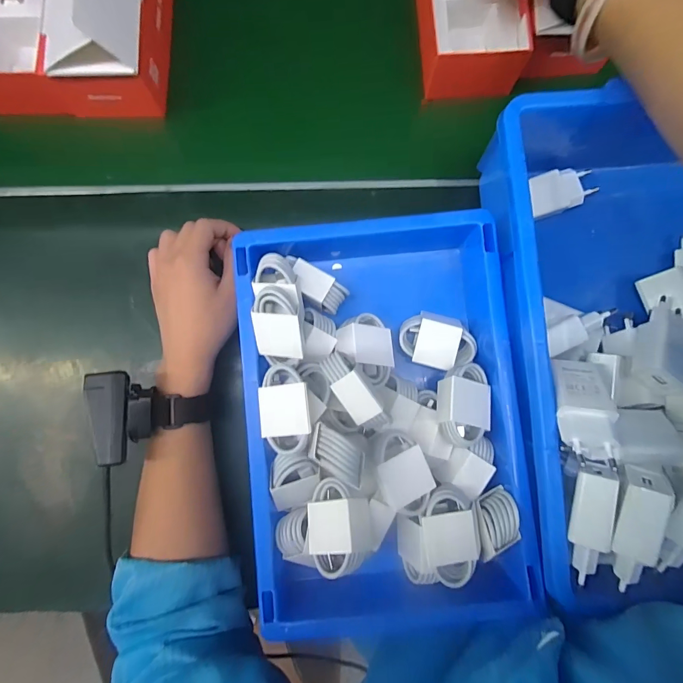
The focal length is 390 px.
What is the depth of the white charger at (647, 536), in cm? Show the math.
Endpoints: (643, 467), (622, 592)
Real size ≈ 8.1 cm
Size in the image = √((643 - 622)² + (592 - 467)²) = 127 px
Depth = focal length × real size / size in the image = 390 × 8.1 / 127 = 24.9 cm
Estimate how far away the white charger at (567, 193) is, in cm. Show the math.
Endpoints: (531, 208), (598, 188)
Real size ≈ 6.5 cm
Size in the image = √((598 - 531)² + (208 - 188)²) = 70 px
Depth = focal length × real size / size in the image = 390 × 6.5 / 70 = 36.2 cm
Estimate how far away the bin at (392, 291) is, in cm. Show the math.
Endpoints: (365, 219), (403, 631)
Real size ≈ 33.3 cm
Size in the image = √((403 - 365)² + (631 - 219)²) = 414 px
Depth = focal length × real size / size in the image = 390 × 33.3 / 414 = 31.4 cm
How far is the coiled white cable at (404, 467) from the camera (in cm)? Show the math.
Endpoints: (387, 429), (415, 514)
Real size ≈ 6.8 cm
Size in the image = √((415 - 387)² + (514 - 429)²) = 89 px
Depth = focal length × real size / size in the image = 390 × 6.8 / 89 = 29.8 cm
